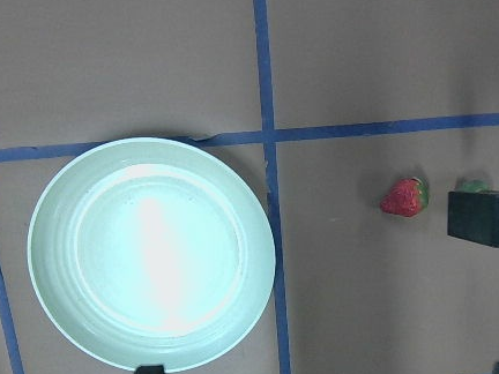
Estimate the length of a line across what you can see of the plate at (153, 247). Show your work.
Actual size ~ 19.7 cm
Edges: (28, 255), (274, 255)
Apparent size = 274 - 28 = 246 px
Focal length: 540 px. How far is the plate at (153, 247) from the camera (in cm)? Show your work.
Distance from the camera = focal length * actual size / apparent size = 540 * 19.7 / 246 = 43.2 cm
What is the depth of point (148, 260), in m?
0.45
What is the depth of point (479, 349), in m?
0.50
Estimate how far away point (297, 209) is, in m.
0.45
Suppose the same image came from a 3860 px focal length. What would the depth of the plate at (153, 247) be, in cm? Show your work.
Distance from the camera = focal length * actual size / apparent size = 3860 * 19.7 / 246 = 309.1 cm
